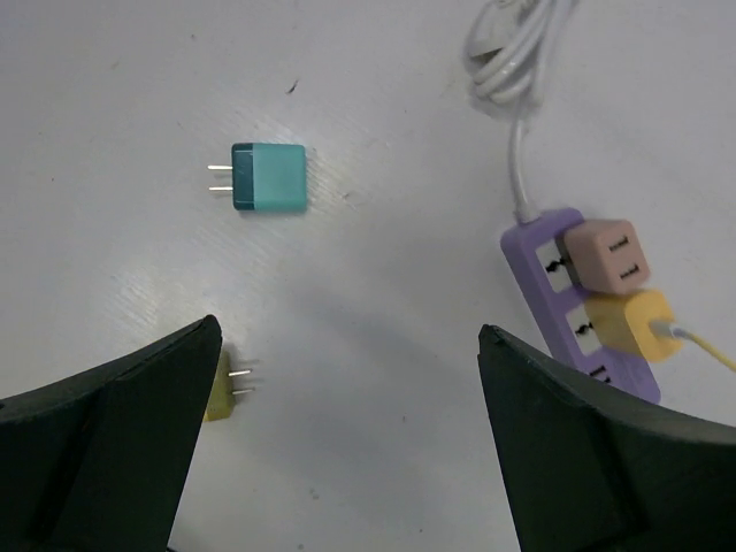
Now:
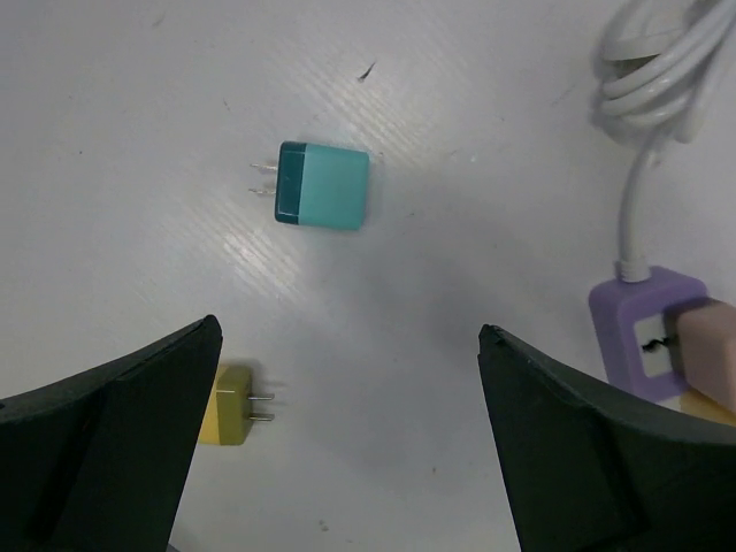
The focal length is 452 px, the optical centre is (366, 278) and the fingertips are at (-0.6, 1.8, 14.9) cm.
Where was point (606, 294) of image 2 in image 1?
[512, 236]
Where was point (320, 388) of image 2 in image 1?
[292, 358]
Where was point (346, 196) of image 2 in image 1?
[291, 179]
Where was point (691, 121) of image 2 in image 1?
[536, 89]
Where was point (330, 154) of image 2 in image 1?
[273, 149]
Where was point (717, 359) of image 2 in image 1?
[594, 256]
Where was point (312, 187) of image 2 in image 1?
[262, 176]
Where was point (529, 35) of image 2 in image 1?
[413, 46]
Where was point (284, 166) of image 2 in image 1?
[237, 162]
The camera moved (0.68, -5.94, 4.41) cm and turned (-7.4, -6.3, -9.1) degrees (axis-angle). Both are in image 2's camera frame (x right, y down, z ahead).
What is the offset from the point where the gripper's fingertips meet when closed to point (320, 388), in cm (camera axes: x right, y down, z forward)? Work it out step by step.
In image 1: (292, 358)
Lens distortion: small
Corrected for the turn = (292, 358) rotated by (7.4, 6.3, 9.1) degrees = (336, 290)
Shift in y = 290 - 388 = -98 px
Pixels from centre = 290 - 278 = 12 px
Depth = (focal length × move down - pixels from centre × move ahead) / shift = (452 × (-5.94) - 12 × 4.41) / (-98) = (-2684.88 - 52.92) / (-98) = -2737.8 / (-98) = 27.9 cm
Right of the camera = (x - centre x) × depth / focal length = (320 - 366) × 27.9 / 452 = -2.8 cm
Down from the camera = (y - centre y) × depth / focal length = (388 - 278) × 27.9 / 452 = 6.8 cm
From the fingertips = (right, down, depth) - fingertips = (-2.8, 6.8, 27.9) - (-0.6, 1.8, 14.9) = (-2.2, 5.0, 13.0) cm
Between the fingers? no
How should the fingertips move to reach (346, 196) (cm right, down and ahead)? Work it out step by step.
In image 1: (291, 179)
Lens distortion: small
Corrected for the turn = (291, 179) rotated by (7.4, 6.3, 9.1) degrees = (361, 110)
Shift in y = 110 - 196 = -86 px
Pixels from centre = 110 - 278 = -168 px
Depth = (focal length × move down - pixels from centre × move ahead) / shift = (452 × (-5.94) - (-168) × 4.41) / (-86) = (-2684.88 - (-740.88)) / (-86) = -1944 / (-86) = 22.6 cm
Right of the camera = (x - centre x) × depth / focal length = (346 - 366) × 22.6 / 452 = -1.0 cm
Down from the camera = (y - centre y) × depth / focal length = (196 - 278) × 22.6 / 452 = -4.1 cm
From the fingertips = (right, down, depth) - fingertips = (-1.0, -4.1, 22.6) - (-0.6, 1.8, 14.9) = (-0.4, -5.9, 7.7) cm
Between the fingers? no
